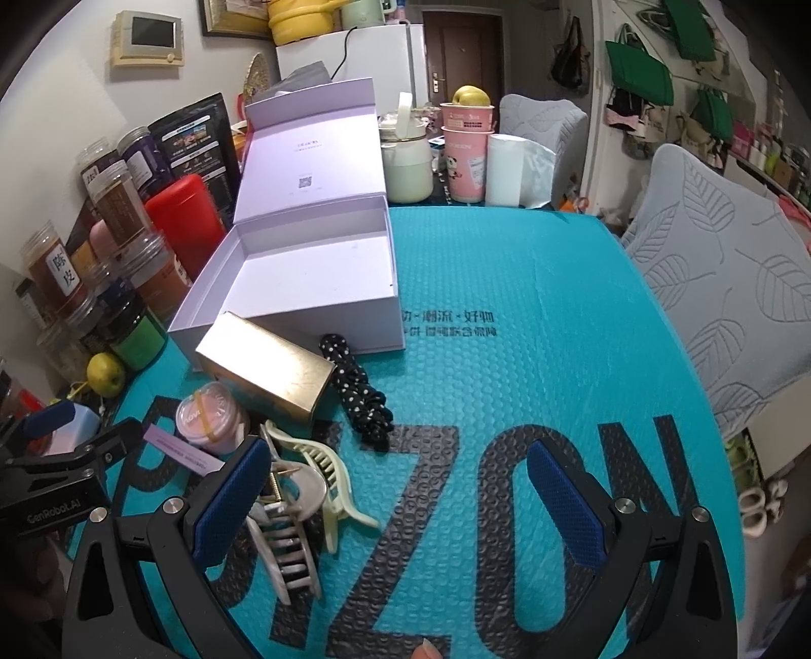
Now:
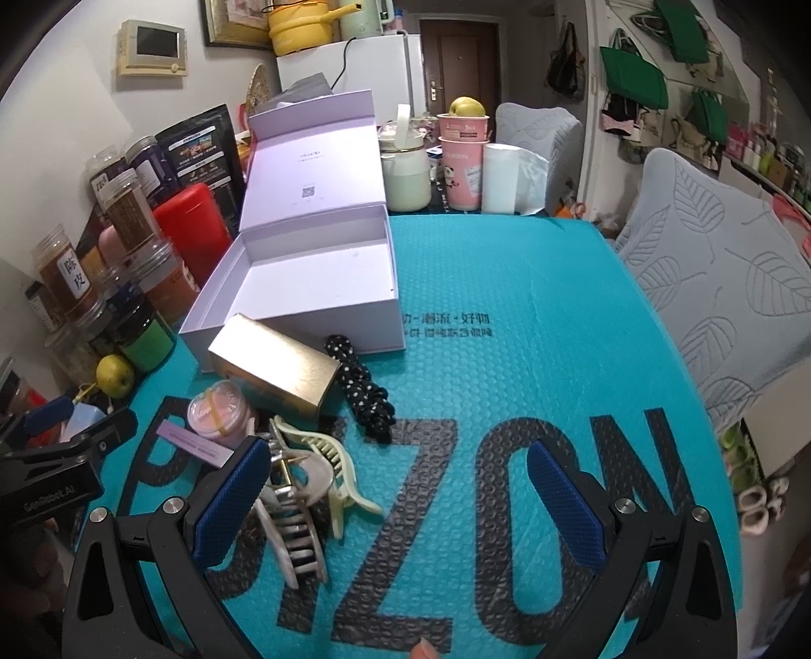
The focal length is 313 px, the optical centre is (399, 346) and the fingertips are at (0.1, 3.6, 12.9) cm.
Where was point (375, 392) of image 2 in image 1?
[372, 397]
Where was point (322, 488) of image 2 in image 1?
[315, 502]
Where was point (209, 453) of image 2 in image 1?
[196, 462]
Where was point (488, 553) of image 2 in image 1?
[490, 569]
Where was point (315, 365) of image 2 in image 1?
[308, 367]
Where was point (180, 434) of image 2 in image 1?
[167, 440]
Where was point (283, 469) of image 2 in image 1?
[272, 483]
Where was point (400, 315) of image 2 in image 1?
[399, 312]
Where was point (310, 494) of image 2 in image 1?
[302, 509]
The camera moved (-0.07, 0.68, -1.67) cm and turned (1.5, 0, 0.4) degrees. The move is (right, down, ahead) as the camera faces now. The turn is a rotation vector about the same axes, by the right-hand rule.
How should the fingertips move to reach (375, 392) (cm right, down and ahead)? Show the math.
Match in image 1: (372, 397)
Lens distortion: small
Corrected for the turn = (372, 397) rotated by (-1.5, 0, -0.4) degrees = (372, 406)
Disparity in y = 406 - 392 = 14 px
Pixels from centre = 406 - 346 = 60 px
Depth = (focal length × move down - pixels from centre × move ahead) / disparity = (313 × 0.68 - 60 × (-1.67)) / 14 = (212.84 - (-100.2)) / 14 = 313.04 / 14 = 22.4 cm
Right of the camera = (x - centre x) × depth / focal length = (375 - 399) × 22.4 / 313 = -1.7 cm
Down from the camera = (y - centre y) × depth / focal length = (392 - 346) × 22.4 / 313 = 3.3 cm
Offset = (right, down, depth) - fingertips = (-1.7, 3.3, 22.4) - (0.1, 3.6, 12.9) = (-1.8, -0.3, 9.5) cm
Between the fingers? no
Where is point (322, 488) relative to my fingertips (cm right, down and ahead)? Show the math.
Match in image 1: (315, 502)
Lens distortion: too large to triangulate
Depth ≈ 16.3 cm
Right of the camera ≈ -4.4 cm
Down from the camera ≈ 8.2 cm
Offset = (right, down, depth) - fingertips = (-4.4, 8.2, 16.3) - (0.1, 3.6, 12.9) = (-4.5, 4.6, 3.4) cm
Between the fingers? no
